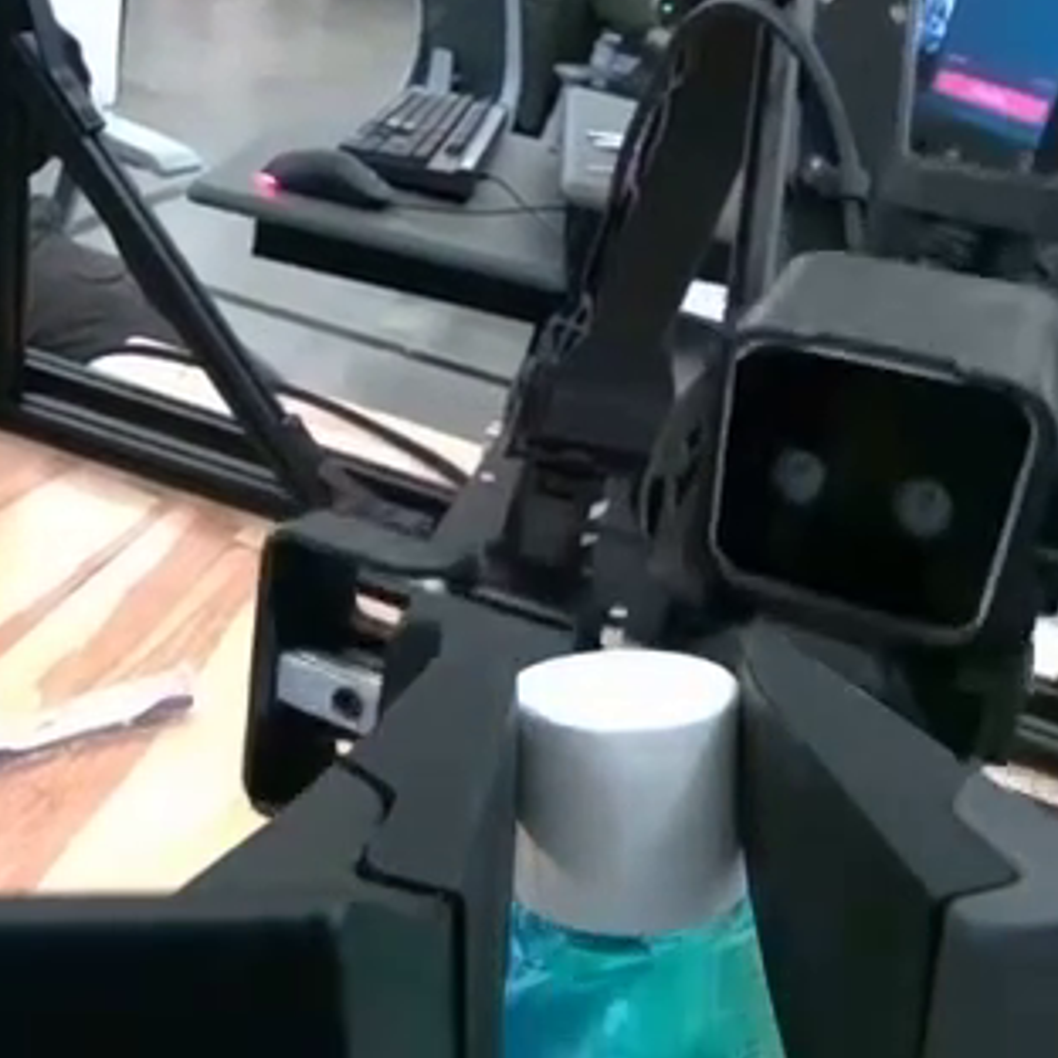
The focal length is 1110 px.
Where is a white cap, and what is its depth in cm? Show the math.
Pixel: (629, 713)
Endpoints: (630, 649), (630, 934)
Size in pixels = 934 - 649 = 285 px
Physical size ~ 2.5 cm
Distance from the camera = focal length * physical size / size in pixels = 1110 * 2.5 / 285 = 9.7 cm
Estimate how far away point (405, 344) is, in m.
2.96
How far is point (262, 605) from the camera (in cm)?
20.4
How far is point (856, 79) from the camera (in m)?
0.33
